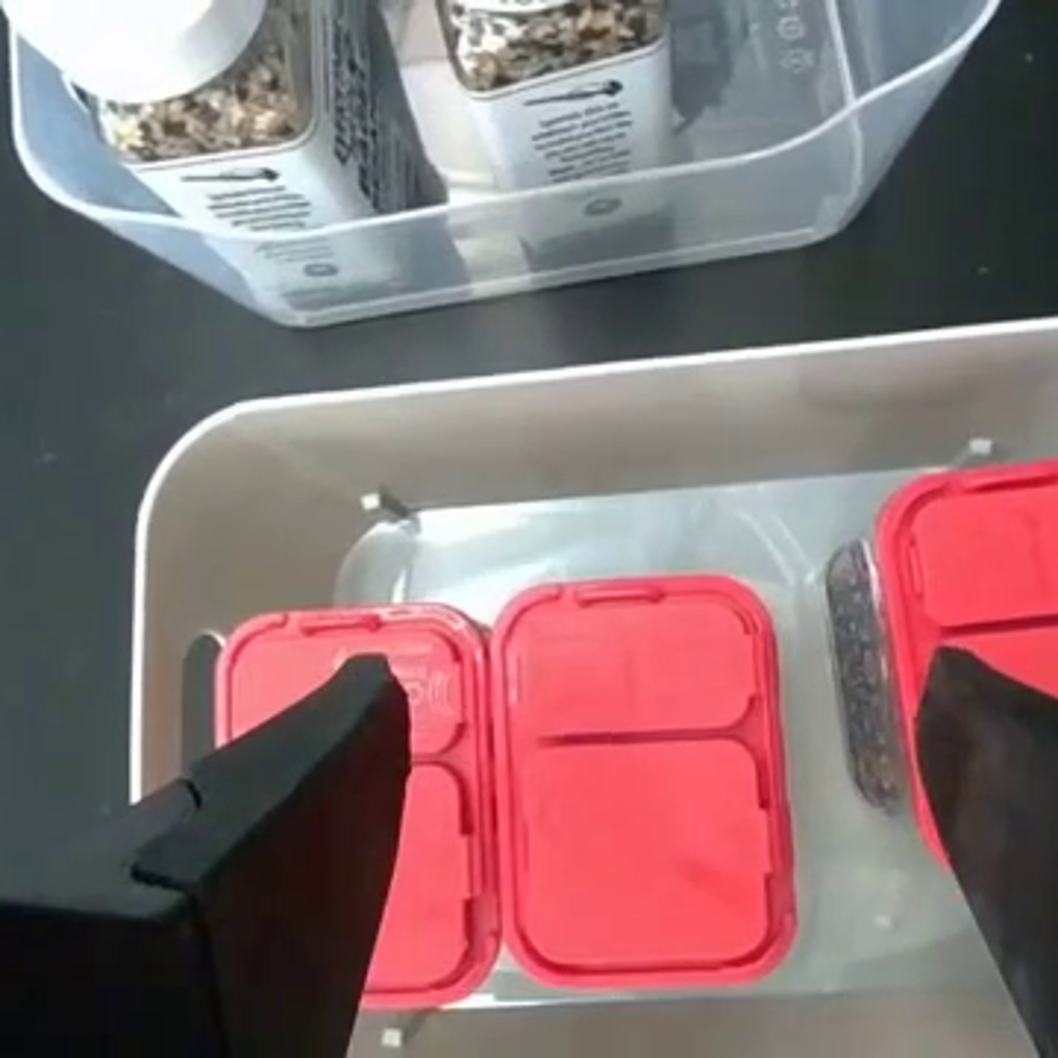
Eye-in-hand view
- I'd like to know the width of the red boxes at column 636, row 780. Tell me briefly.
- About 46 mm, judging by the image.
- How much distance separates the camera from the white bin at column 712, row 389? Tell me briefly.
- Looks like 178 mm.
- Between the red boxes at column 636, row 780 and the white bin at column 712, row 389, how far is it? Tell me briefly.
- Best guess: 73 mm.
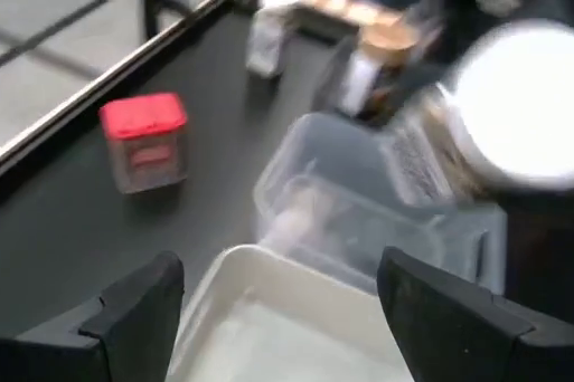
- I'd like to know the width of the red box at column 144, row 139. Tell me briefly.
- About 72 mm, judging by the image.
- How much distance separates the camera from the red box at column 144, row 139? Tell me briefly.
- Looks like 320 mm.
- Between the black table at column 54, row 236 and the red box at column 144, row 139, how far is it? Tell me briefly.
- Best guess: 124 mm.
